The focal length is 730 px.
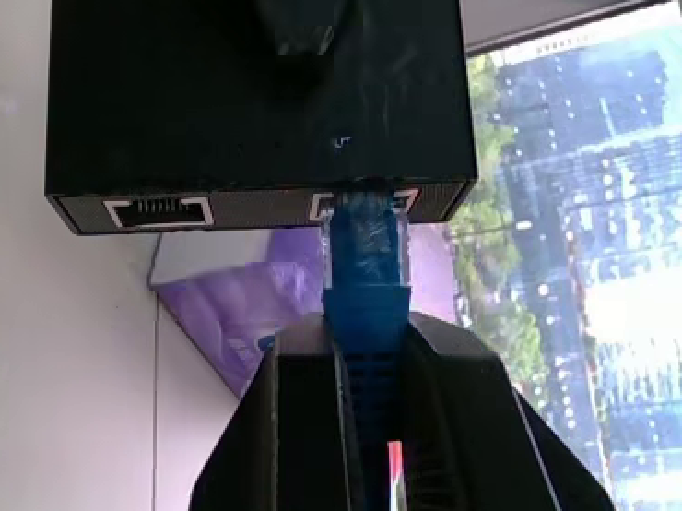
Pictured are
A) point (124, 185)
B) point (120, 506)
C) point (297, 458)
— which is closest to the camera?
point (297, 458)

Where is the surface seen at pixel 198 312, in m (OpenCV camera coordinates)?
(-0.068, 0.027, 0.340)

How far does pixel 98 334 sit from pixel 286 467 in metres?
0.248

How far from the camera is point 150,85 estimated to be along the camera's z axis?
0.099 metres

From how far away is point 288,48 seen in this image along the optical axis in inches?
3.85

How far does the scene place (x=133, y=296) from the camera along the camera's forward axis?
327mm

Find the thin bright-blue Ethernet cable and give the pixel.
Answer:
[367,266]

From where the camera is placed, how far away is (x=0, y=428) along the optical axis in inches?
8.83

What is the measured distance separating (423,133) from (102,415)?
22.9 centimetres

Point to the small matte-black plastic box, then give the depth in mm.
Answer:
[260,59], 100 mm

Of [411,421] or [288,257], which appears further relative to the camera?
[288,257]

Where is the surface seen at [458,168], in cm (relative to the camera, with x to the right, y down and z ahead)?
(1.5, -1.1, 9.8)

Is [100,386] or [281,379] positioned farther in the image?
[100,386]

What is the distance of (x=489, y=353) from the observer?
83 mm

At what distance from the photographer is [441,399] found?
0.074 m

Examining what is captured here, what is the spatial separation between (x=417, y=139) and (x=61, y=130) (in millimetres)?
48

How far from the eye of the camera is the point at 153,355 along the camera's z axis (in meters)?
0.334

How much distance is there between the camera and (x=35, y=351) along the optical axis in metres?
0.252

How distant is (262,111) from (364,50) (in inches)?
0.64
